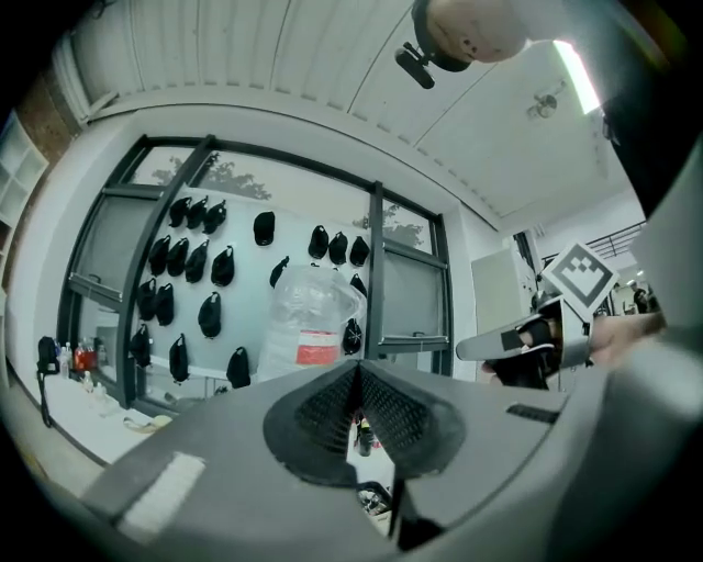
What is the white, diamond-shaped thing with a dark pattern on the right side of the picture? It is a square marker tag with a black-and-white pattern, attached to a hand-held device.
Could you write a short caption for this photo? A fisheye view from a gripper in a bright room, facing a window wall hung with rows of black items.
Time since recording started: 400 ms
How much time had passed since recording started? 400 ms
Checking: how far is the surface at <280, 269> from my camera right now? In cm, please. 102.9 cm
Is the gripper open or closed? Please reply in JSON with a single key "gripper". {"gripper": "closed"}
